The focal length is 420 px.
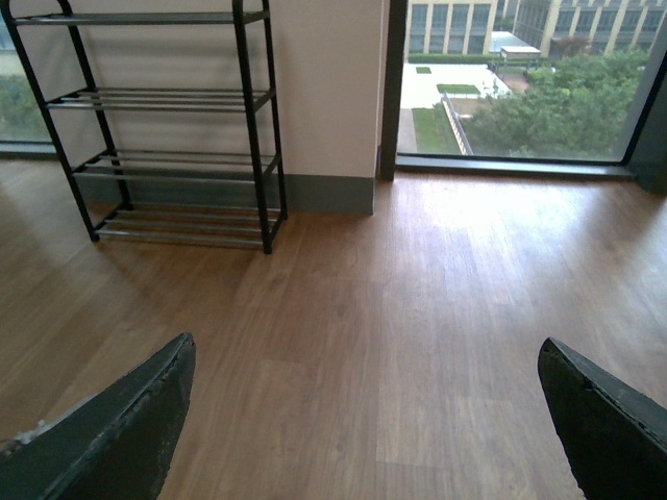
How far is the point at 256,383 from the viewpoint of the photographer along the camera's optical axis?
71.6 centimetres

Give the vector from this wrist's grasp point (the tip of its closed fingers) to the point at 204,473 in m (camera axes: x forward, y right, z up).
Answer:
(0.490, -0.193, -0.291)

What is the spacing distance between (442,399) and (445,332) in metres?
0.16

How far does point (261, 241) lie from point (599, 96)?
49.04 inches

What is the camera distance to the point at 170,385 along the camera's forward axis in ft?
0.28

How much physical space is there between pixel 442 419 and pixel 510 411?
11.2cm

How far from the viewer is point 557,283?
36.80 inches

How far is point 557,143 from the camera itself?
149.4cm

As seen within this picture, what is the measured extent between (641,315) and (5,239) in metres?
1.58

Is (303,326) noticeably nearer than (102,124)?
Yes

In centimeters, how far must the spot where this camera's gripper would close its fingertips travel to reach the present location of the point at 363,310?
77.6

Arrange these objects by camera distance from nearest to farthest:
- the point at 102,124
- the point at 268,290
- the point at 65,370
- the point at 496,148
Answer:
the point at 65,370 < the point at 268,290 < the point at 102,124 < the point at 496,148

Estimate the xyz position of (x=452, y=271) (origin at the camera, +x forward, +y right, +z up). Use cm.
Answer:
(98.5, 28.2, -3.9)

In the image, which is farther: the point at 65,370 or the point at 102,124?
the point at 102,124

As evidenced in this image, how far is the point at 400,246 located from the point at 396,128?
0.46m

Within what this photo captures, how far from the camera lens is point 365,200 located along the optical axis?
1.22 m

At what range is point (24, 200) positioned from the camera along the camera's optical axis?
1.36 metres

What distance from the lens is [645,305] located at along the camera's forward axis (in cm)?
86.7

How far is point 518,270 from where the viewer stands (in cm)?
98.4

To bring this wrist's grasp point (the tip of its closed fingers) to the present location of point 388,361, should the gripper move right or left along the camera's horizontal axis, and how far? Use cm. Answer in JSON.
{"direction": "right", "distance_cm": 9.1}

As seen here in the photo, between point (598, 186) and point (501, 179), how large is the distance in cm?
31.4

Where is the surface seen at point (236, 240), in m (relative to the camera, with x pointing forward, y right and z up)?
(1.084, -0.255, 0.039)

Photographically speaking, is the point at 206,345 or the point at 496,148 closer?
the point at 206,345

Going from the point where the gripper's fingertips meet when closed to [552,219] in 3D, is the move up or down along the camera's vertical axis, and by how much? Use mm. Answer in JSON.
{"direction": "up", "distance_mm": 126}

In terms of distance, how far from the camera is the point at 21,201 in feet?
4.43

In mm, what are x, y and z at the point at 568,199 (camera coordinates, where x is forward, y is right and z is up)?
(1308, 745, 177)

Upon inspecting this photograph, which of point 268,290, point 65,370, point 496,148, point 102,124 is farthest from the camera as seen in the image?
point 496,148
